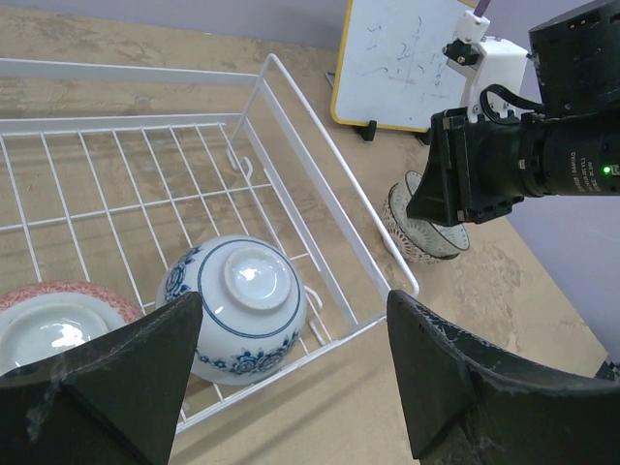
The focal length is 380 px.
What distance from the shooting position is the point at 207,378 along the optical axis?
25.8 cm

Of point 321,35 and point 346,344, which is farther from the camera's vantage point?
point 321,35

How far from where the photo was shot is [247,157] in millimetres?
455

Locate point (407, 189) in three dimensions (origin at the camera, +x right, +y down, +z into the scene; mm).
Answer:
(108, -54, 439)

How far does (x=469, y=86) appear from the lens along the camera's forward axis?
0.306 m

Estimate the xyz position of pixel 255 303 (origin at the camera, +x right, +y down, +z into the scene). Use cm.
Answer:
(-3.9, 4.5, 24.8)

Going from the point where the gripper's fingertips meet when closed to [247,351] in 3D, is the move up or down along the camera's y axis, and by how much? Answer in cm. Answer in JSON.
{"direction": "down", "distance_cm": 5.1}

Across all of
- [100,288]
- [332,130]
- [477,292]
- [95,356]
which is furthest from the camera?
[332,130]

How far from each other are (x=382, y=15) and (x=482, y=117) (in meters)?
0.297

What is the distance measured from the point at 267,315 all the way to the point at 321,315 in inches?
5.63

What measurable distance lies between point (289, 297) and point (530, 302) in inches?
18.61

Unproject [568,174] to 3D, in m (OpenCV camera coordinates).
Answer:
(0.171, -0.041, 0.252)

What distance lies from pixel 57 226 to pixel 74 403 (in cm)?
30.1

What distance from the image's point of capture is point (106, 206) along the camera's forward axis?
0.337 m

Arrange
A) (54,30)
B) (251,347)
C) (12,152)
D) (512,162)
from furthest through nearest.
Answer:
(54,30) > (12,152) > (512,162) > (251,347)

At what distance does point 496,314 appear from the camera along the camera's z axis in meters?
0.524

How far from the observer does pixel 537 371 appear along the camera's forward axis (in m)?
0.072

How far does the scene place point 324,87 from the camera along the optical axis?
627 millimetres

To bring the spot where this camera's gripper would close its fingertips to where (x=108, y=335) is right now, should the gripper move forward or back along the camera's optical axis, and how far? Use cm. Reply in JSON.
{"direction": "back", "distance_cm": 5.1}

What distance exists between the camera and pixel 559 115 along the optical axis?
248 millimetres

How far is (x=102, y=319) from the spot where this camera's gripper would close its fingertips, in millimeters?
125

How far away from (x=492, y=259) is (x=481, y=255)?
0.025 meters

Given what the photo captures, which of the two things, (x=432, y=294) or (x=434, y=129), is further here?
(x=432, y=294)

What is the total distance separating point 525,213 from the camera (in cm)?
69.0

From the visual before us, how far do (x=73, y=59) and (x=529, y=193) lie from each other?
1.570 feet

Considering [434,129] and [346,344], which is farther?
[346,344]

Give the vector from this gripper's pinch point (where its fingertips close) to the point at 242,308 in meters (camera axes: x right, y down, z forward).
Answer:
(-0.039, 0.023, 0.098)
